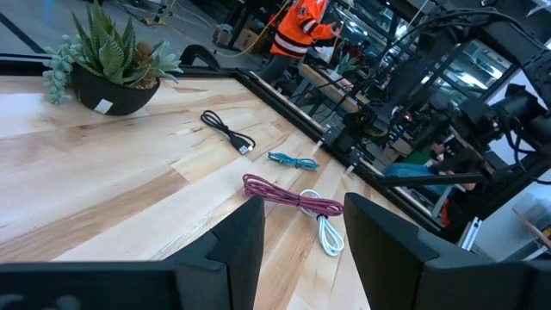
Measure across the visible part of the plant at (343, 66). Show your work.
Real span: about 17.6 cm
Edges: (338, 73), (353, 57)
Span in pixels = sqrt((353 - 338)^2 + (73 - 57)^2) = 22 px
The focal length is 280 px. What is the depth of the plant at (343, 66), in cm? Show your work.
Depth = focal length * real span / span in pixels = 280 * 17.6 / 22 = 224.0 cm
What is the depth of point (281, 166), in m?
0.54
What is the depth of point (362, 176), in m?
0.76
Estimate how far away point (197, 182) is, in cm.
35.9
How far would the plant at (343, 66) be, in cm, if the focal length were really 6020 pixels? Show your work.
Depth = focal length * real span / span in pixels = 6020 * 17.6 / 22 = 4816.0 cm
